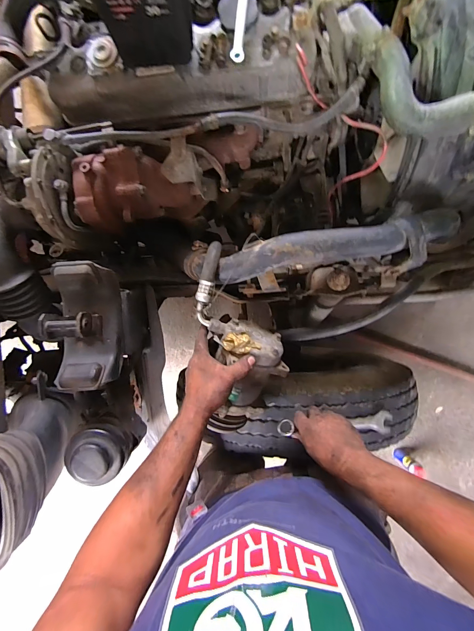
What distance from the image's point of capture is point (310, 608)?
21.7cm

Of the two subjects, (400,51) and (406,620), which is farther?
(400,51)

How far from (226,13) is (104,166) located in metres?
0.285

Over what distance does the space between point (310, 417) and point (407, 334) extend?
3.122 ft

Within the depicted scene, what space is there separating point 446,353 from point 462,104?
1.171 metres

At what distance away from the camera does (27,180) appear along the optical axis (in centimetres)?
45.3

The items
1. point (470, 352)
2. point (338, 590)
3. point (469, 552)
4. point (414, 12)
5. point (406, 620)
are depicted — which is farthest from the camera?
point (470, 352)

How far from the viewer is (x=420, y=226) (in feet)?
1.658

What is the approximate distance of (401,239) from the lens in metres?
0.504

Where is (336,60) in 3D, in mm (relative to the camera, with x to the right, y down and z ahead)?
(151, -388, 458)

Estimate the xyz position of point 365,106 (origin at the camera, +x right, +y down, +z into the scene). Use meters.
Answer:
(0.285, -0.467, 0.671)

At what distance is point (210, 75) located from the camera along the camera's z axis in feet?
1.546

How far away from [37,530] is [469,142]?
231.0 cm

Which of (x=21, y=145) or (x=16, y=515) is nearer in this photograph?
(x=16, y=515)

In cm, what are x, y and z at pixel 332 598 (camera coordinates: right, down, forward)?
(7.3, 21.7, 22.7)

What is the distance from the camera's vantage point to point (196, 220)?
2.092ft

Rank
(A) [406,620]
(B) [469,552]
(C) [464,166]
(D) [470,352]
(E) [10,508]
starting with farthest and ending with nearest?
(D) [470,352]
(C) [464,166]
(E) [10,508]
(B) [469,552]
(A) [406,620]

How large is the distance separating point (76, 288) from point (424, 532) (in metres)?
0.598

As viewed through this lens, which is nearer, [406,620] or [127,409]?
[406,620]

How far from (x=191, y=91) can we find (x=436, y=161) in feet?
1.453

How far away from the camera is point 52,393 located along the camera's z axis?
0.635 metres

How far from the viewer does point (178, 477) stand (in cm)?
41.4

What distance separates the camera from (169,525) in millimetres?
392
